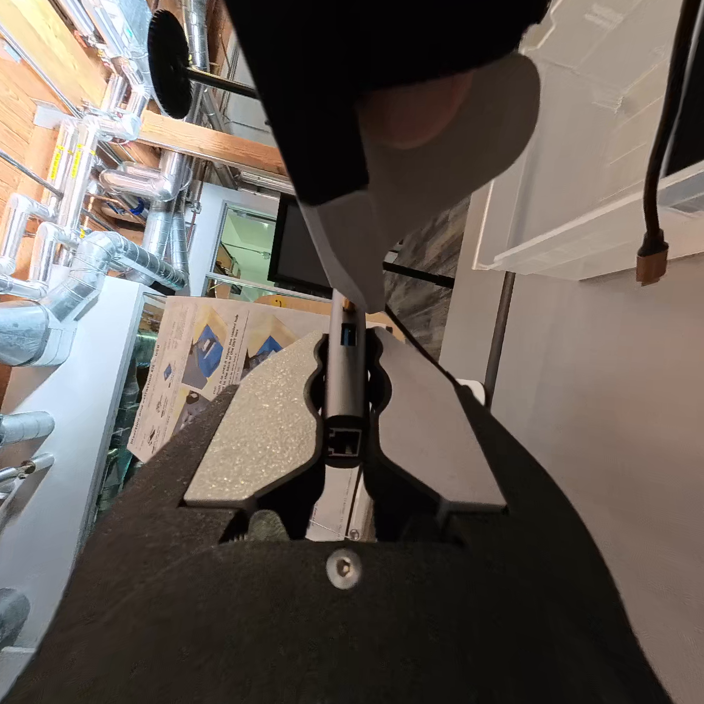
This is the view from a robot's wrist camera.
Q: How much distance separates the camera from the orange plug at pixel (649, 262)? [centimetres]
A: 13.6
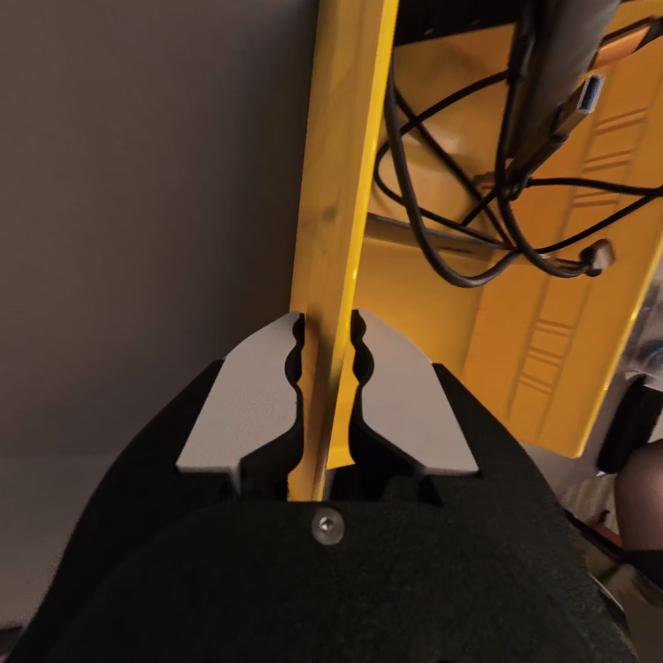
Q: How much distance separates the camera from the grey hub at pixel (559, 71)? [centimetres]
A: 11.8
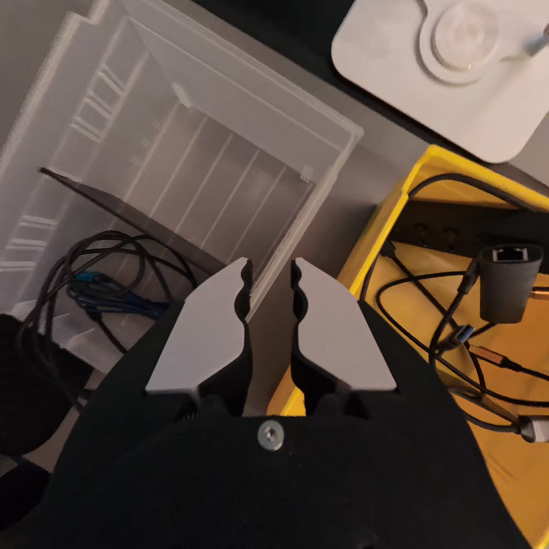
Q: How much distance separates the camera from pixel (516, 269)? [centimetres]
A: 15.2
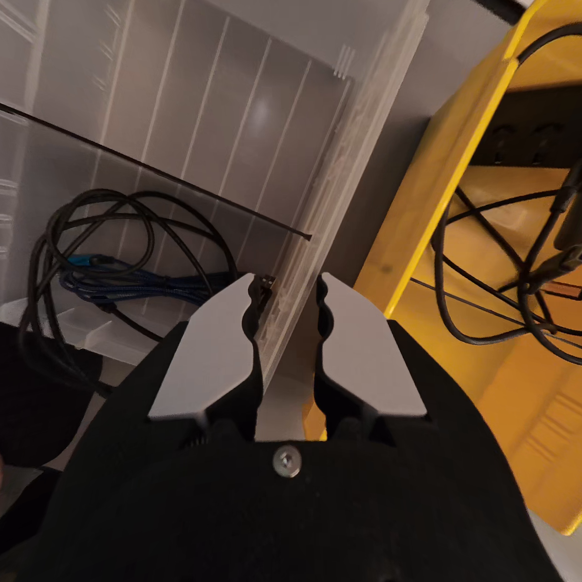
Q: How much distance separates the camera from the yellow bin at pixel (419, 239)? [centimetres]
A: 13.4
